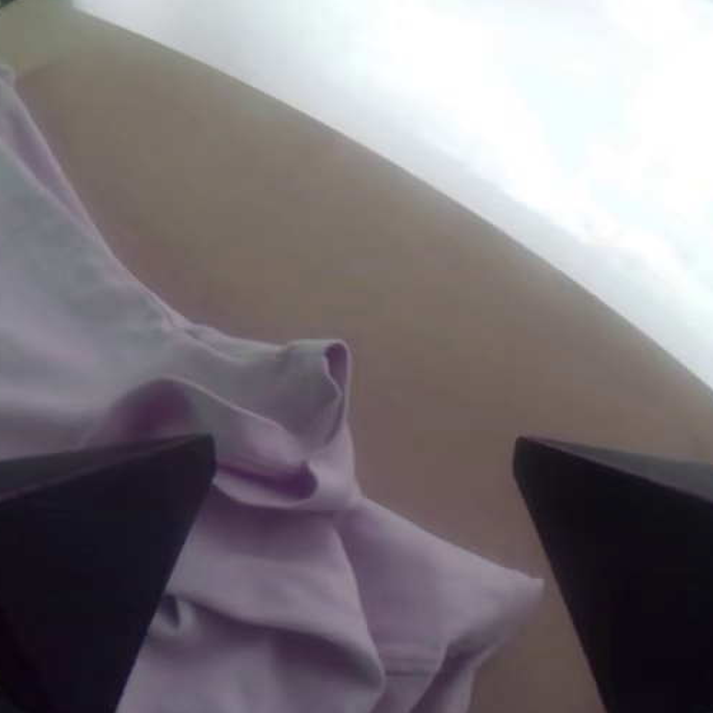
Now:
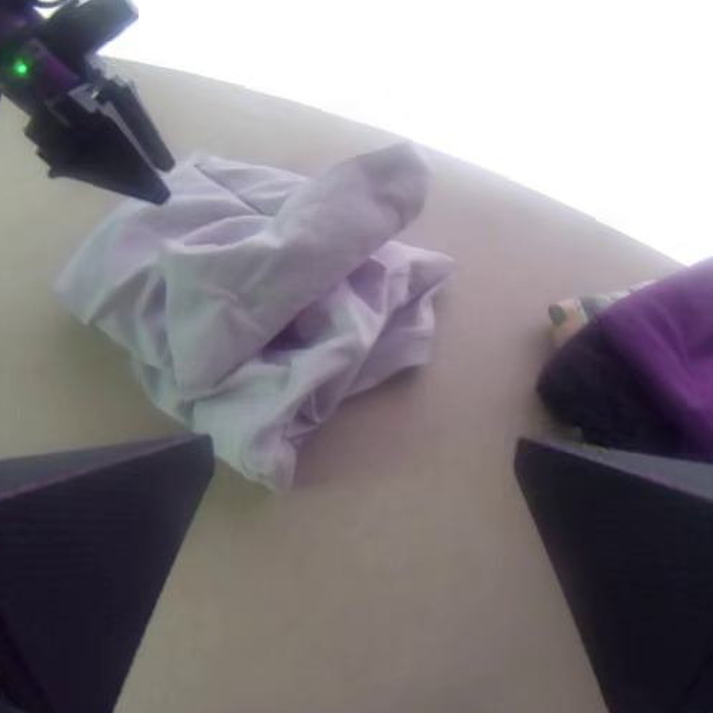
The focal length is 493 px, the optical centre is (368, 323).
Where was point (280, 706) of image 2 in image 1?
out of view
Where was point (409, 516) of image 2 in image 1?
out of view
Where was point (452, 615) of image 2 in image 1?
out of view
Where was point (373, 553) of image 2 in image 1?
out of view
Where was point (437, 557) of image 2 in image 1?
out of view
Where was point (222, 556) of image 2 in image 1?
out of view
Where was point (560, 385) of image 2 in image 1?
out of view
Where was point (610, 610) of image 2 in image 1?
on the gripper
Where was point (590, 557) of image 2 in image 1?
on the gripper
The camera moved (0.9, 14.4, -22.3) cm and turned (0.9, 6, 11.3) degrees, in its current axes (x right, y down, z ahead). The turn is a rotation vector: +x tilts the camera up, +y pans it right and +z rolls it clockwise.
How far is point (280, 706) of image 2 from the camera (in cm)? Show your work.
In image 1: out of view, so can't triangulate
Estimated depth ~ 24.1 cm
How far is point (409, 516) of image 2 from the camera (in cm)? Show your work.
In image 1: out of view, so can't triangulate
Estimated depth ~ 31.3 cm
